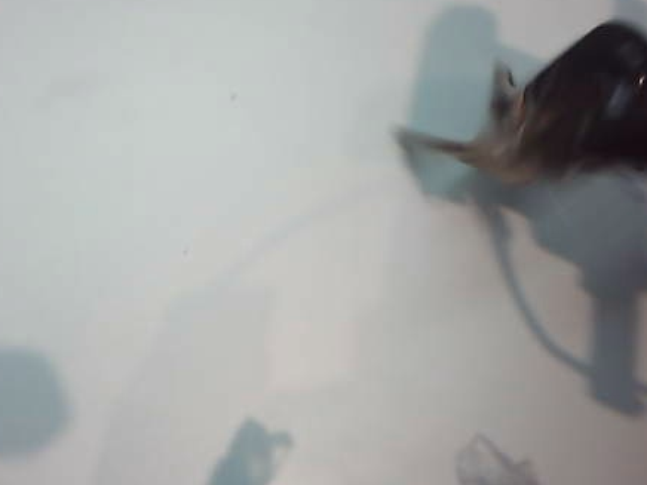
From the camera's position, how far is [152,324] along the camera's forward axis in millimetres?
210

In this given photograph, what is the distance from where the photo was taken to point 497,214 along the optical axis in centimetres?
25.5

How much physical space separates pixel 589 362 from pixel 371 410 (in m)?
0.084

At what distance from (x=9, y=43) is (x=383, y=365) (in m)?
0.166

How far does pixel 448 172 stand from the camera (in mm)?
254

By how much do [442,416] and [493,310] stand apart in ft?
0.139

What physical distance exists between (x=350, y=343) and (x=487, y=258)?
62 mm

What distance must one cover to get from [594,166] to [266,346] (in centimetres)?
11.6

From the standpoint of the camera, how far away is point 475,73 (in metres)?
0.270

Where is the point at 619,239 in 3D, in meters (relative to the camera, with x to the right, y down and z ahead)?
(0.112, -0.001, 0.267)

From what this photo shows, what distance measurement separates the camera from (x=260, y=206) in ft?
0.756

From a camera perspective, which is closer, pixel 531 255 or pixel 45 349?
pixel 45 349

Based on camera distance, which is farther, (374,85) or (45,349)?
(374,85)

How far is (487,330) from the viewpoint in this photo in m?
0.241

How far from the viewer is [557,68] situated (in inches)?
8.32

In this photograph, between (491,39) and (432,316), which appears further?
(491,39)

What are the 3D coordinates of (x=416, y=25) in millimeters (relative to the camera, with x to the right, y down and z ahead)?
(36, -85, 268)

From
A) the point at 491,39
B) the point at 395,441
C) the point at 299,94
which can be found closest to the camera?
the point at 395,441

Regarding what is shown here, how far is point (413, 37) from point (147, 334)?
0.500 ft

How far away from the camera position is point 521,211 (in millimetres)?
258

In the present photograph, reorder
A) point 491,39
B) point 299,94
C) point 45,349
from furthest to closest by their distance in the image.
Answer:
1. point 491,39
2. point 299,94
3. point 45,349

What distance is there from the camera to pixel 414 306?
0.236 metres

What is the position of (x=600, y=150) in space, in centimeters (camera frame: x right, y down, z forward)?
(8.1, -2.7, 20.4)
